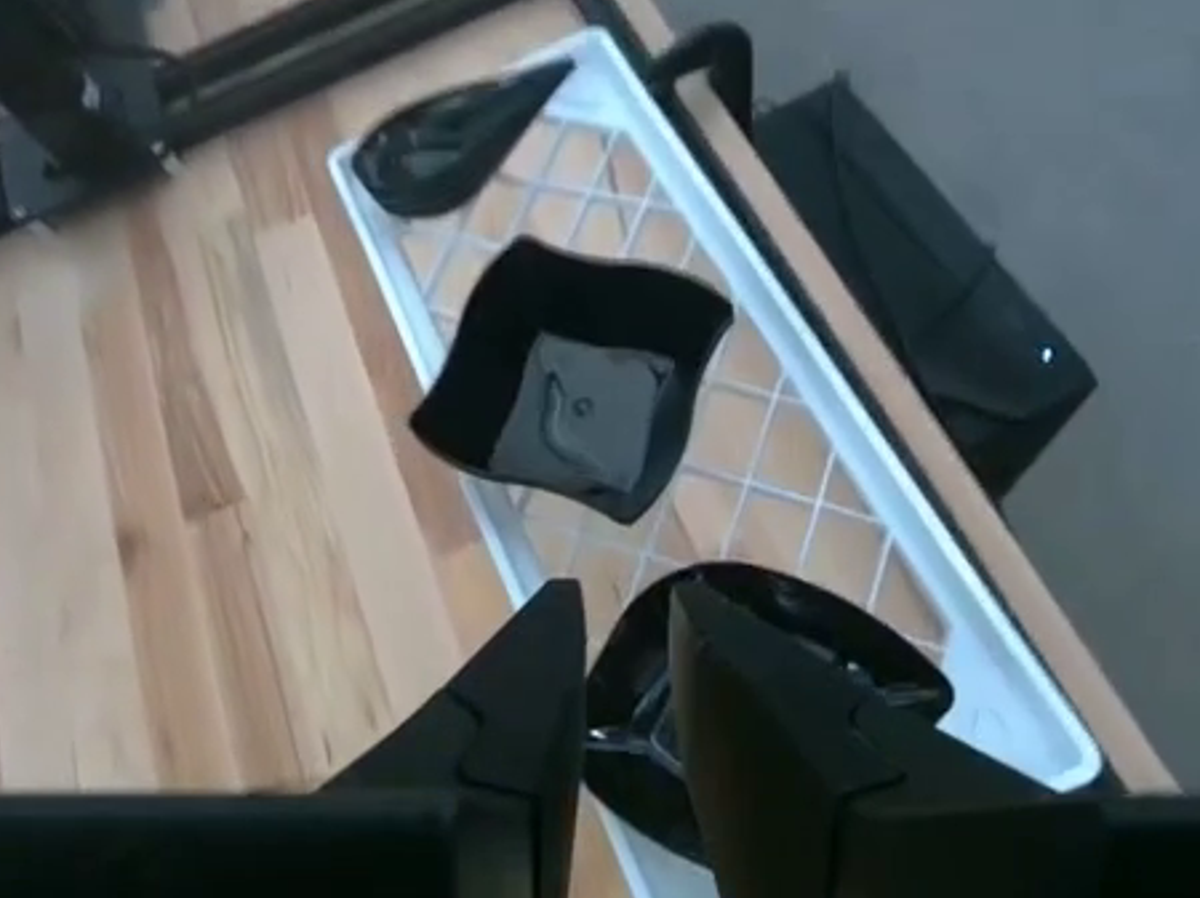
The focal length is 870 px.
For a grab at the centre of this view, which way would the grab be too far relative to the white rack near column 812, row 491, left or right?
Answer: Left
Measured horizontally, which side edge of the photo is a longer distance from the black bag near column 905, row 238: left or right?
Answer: Left
